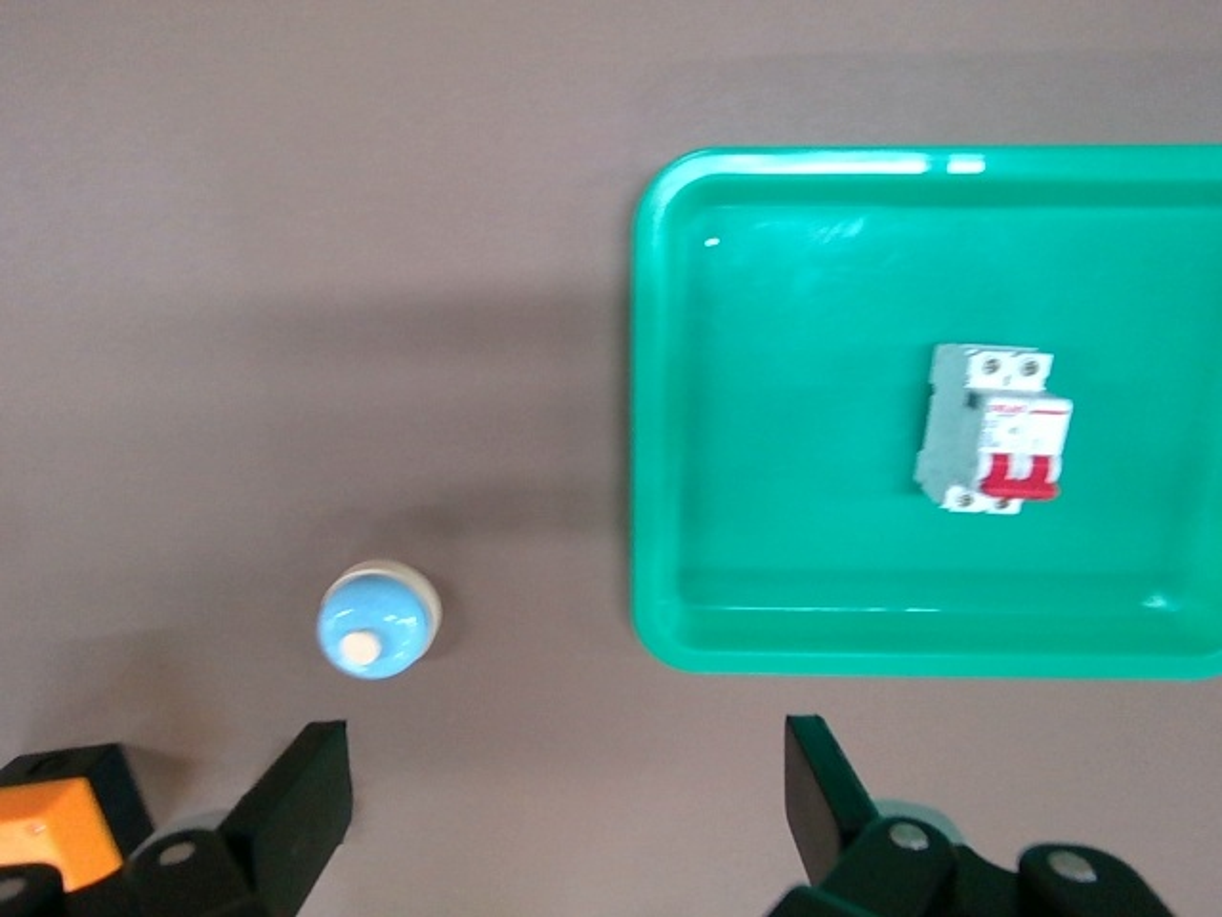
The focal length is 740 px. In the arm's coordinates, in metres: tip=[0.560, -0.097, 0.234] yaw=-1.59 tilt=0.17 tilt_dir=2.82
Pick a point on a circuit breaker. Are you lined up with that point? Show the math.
Circuit breaker: pixel (995, 430)
Spot straight below the gripper: (612, 451)
Error right in the picture ≈ 0.170 m
Error up in the picture ≈ 0.026 m
Picture right, in the arm's axes = (cos(yaw), sin(yaw)) = (cos(-1.59), sin(-1.59)) = (-0.019, -1.000)
Picture up, in the arm's axes = (-sin(yaw), cos(yaw)) = (1.000, -0.019)
Move = error right · picture right + error up · picture up = 0.170 · (-0.019, -1.000) + 0.026 · (1.000, -0.019) = (0.023, -0.170) m
Target = tip + move = (0.560, -0.097) + (0.023, -0.170) = (0.583, -0.267) m
Distance to move = √(0.023² + (-0.170)²) = 0.172 m
Lined up (within 0.02 m)? 0.172 ≥ 0.02, so no
